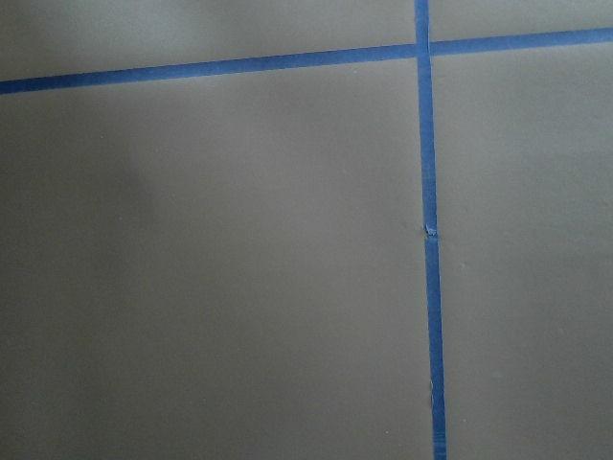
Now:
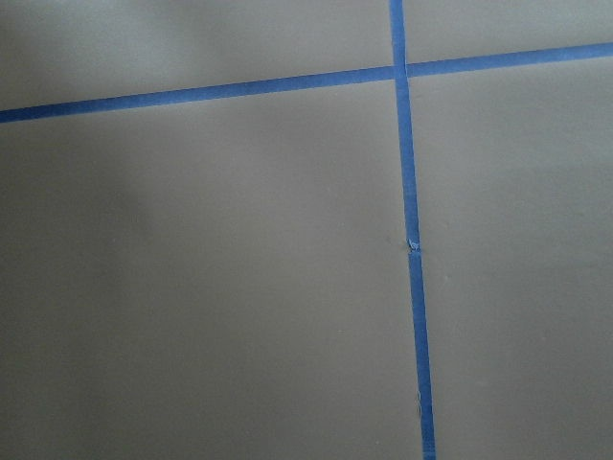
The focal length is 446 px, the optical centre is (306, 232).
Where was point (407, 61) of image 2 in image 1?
[430, 39]
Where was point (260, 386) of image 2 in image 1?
[268, 372]
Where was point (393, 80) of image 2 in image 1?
[415, 59]
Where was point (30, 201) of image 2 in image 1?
[33, 177]
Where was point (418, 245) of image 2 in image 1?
[435, 231]
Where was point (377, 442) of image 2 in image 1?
[387, 431]
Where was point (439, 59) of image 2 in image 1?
[463, 38]
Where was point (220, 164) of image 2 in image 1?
[232, 142]
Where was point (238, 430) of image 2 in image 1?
[244, 417]
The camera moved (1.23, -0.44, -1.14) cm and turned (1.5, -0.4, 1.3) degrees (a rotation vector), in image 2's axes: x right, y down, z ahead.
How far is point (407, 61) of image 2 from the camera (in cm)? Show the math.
In image 1: (430, 39)
Lens distortion: small
Corrected for the turn = (430, 39) rotated by (-1.5, 0.4, -1.3) degrees = (428, 50)
Parallax in x = 428 − 407 = 21 px
Pixels from centre = 428 − 306 = 122 px
Depth = (focal length × move right − pixels from centre × move ahead) / parallax = (446 × 1.23 − 122 × (-1.14)) / 21 = (548.58 − (-139.08)) / 21 = 687.66 / 21 = 32.7 cm
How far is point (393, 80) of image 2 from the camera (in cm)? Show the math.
In image 1: (415, 59)
Lens distortion: small
Corrected for the turn = (415, 59) rotated by (-1.5, 0.4, -1.3) degrees = (413, 70)
Parallax in x = 413 − 393 = 20 px
Pixels from centre = 413 − 306 = 107 px
Depth = (focal length × move right − pixels from centre × move ahead) / parallax = (446 × 1.23 − 107 × (-1.14)) / 20 = (548.58 − (-121.98)) / 20 = 670.56 / 20 = 33.5 cm
